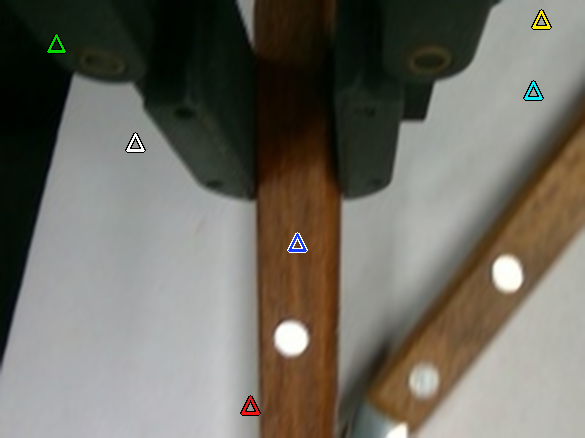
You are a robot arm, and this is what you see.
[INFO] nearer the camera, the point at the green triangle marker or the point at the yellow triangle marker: point at the green triangle marker
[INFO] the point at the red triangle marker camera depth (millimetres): 127
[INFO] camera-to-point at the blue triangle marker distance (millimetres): 87
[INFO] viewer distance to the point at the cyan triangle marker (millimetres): 119
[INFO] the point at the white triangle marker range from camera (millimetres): 126
